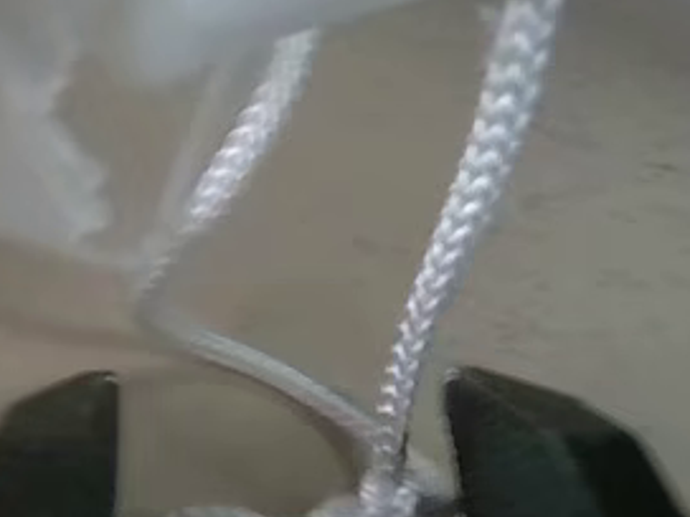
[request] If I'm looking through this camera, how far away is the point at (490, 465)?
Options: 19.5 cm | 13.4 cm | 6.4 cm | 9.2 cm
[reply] 9.2 cm
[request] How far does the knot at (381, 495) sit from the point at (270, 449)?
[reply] 1.3 cm
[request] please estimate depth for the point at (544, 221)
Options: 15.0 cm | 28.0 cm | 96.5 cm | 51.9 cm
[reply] 15.0 cm
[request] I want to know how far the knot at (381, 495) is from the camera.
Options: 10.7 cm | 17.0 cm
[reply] 10.7 cm
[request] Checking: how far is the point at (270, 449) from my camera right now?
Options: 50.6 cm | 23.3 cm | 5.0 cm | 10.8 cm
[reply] 10.8 cm
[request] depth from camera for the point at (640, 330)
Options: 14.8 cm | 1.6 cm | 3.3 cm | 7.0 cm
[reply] 14.8 cm
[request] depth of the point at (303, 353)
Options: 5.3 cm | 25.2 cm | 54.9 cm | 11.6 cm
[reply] 11.6 cm
